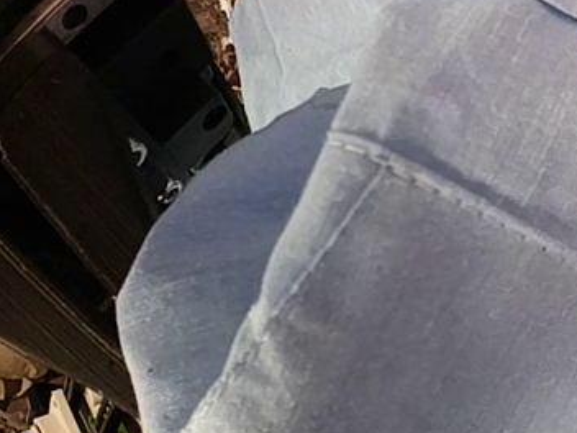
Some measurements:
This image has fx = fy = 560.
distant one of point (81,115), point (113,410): point (113,410)
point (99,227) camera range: 0.088 meters
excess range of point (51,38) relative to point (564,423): 0.031 meters
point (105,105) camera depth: 0.094 meters
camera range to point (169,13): 0.120 meters
